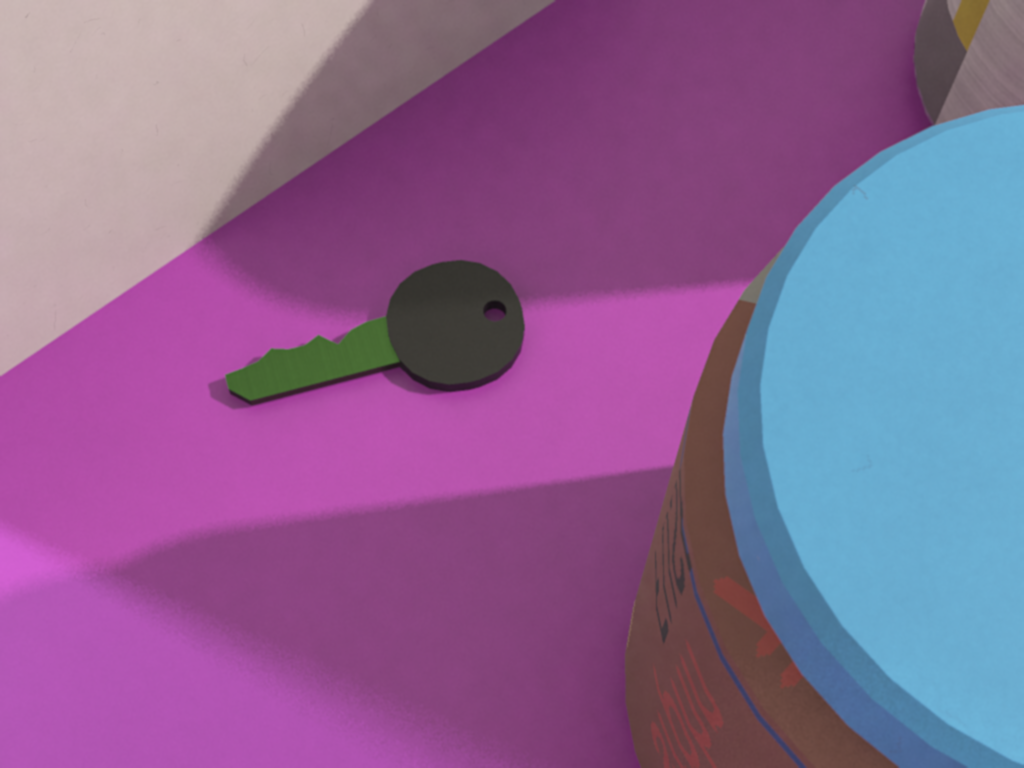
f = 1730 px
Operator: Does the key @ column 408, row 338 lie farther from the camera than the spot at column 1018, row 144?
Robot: yes
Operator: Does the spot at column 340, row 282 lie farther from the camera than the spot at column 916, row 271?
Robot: yes
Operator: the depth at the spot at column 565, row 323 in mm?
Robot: 295 mm, roughly.
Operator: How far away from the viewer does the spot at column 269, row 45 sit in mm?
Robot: I'd say 270 mm.
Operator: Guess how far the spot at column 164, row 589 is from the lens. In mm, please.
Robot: Around 274 mm.
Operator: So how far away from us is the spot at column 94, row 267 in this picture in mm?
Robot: Roughly 284 mm.
